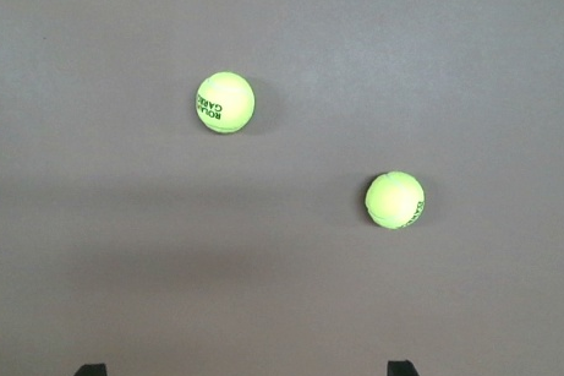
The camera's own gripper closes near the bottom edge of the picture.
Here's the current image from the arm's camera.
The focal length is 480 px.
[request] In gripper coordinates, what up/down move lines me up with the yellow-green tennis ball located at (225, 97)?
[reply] 12.8 cm up
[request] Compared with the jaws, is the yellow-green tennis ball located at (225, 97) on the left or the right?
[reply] left
